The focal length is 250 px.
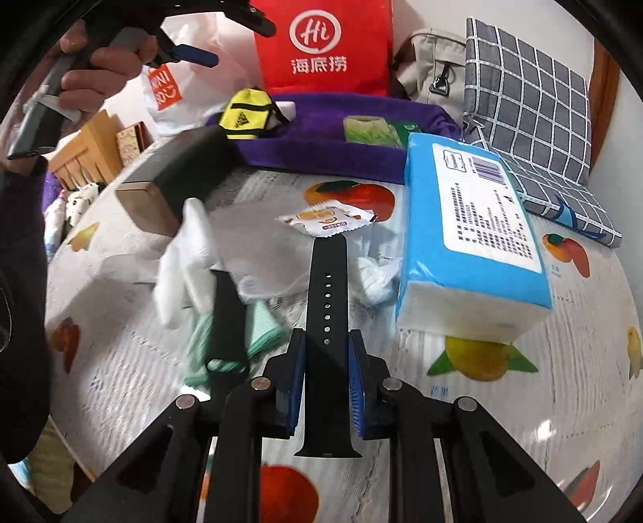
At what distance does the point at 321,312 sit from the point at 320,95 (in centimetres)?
38.7

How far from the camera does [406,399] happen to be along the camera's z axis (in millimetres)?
68

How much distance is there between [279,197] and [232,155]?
0.094m

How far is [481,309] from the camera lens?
0.104 meters

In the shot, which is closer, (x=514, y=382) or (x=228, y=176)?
(x=514, y=382)

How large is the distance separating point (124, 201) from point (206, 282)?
6.55 inches

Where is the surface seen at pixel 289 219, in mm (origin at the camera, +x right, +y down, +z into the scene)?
(-28, -40, 181)

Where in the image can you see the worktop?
[523,423]

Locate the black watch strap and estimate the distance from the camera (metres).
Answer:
(326, 306), 0.124 metres

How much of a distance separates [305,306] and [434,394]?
97mm

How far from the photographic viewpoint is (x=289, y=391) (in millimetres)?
76

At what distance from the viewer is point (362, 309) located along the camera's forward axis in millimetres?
155

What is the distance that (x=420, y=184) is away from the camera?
0.137 meters

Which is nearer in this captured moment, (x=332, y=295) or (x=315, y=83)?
(x=332, y=295)

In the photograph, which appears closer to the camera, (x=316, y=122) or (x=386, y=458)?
(x=386, y=458)

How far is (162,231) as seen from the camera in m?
0.208

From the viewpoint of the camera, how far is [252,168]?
263 millimetres

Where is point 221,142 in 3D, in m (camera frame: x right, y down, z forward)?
(-0.115, -0.143, 0.227)

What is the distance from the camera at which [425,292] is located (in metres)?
0.106
